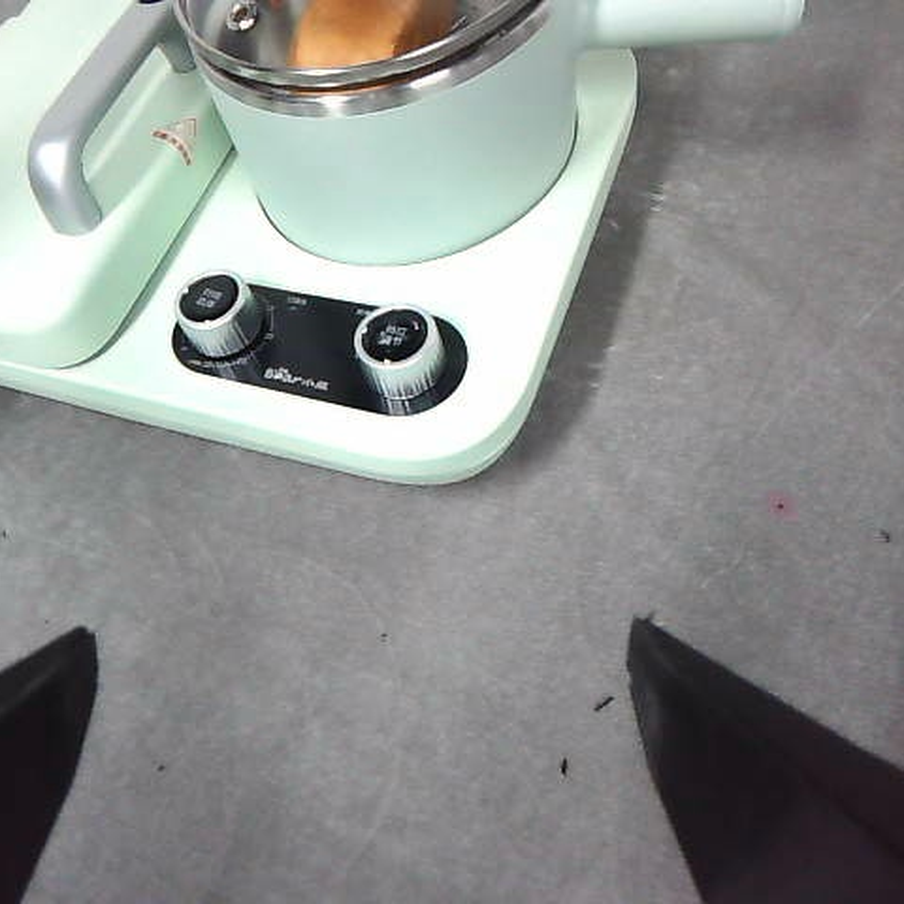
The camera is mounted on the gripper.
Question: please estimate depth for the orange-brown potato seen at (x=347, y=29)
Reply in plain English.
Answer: The estimated depth of the orange-brown potato seen at (x=347, y=29) from the camera is 12.9 inches.

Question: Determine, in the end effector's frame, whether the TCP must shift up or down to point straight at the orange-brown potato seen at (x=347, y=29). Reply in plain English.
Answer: For pointing at the orange-brown potato seen at (x=347, y=29), the required vertical shift in the gripper's frame is up.

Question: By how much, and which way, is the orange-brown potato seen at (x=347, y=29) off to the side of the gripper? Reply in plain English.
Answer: With respect to the gripper tips, the lateral displacement of the orange-brown potato seen at (x=347, y=29) is 0.2 inches to the left.

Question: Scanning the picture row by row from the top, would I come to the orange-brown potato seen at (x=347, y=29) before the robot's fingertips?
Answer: Yes.

